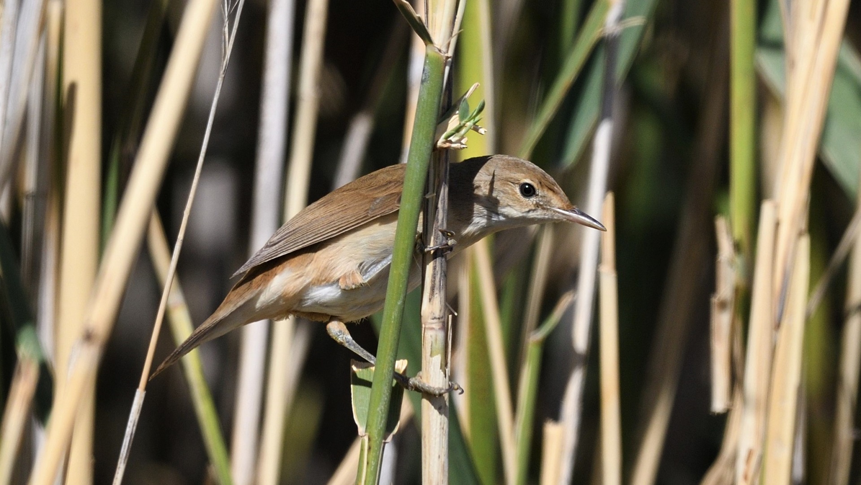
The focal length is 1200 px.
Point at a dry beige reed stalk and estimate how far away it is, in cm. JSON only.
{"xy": [758, 353], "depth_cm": 33.4}
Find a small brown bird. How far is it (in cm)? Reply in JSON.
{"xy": [363, 245], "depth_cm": 34.4}
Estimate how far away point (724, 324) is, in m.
0.361
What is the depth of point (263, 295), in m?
0.344
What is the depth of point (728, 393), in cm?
36.0
